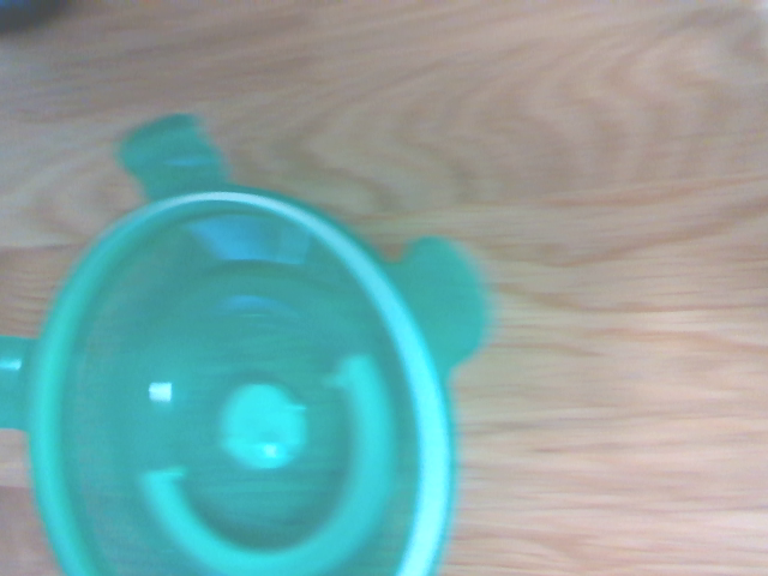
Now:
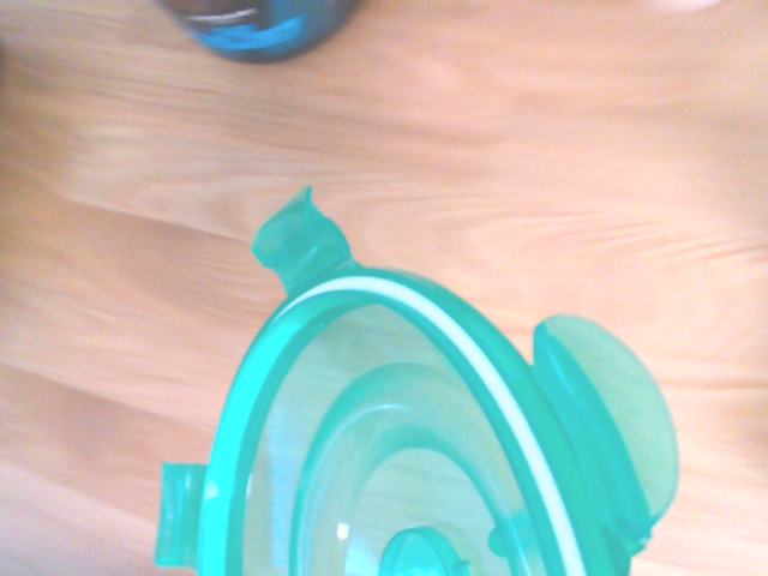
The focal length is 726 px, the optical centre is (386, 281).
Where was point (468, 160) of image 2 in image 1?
[312, 48]
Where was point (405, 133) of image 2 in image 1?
[229, 44]
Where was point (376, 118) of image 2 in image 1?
[192, 37]
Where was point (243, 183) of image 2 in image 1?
[64, 174]
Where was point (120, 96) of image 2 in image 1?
out of view
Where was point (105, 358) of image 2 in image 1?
out of view
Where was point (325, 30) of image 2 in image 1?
out of view
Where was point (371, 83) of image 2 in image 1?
out of view
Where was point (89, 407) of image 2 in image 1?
out of view
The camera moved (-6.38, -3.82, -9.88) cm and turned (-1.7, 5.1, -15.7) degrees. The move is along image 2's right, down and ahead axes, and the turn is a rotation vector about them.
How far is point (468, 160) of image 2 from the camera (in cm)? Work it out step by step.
In image 1: (312, 48)
Lens distortion: small
With the camera's turn undone = (312, 48) rotated by (1.7, -5.1, 15.7) degrees = (316, 1)
Parallax in y = 1 - 160 = -159 px
Pixels from centre = 1 - 281 = -280 px
Depth = (focal length * move down - pixels from centre * move ahead) / parallax = (726 * (-3.82) - (-280) * (-9.88)) / (-159) = (-2773.32 - 2766.4) / (-159) = -5539.72 / (-159) = 34.8 cm
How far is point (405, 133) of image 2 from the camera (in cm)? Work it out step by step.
In image 1: (229, 44)
Lens distortion: small
With the camera's turn undone = (229, 44) rotated by (1.7, -5.1, 15.7) degrees = (235, -29)
Parallax in x = 235 - 405 = -170 px
Pixels from centre = 235 - 386 = -151 px
Depth = (focal length * move right - pixels from centre * move ahead) / parallax = (726 * (-6.38) - (-151) * (-9.88)) / (-170) = (-4631.88 - 1491.88) / (-170) = -6123.76 / (-170) = 36.0 cm
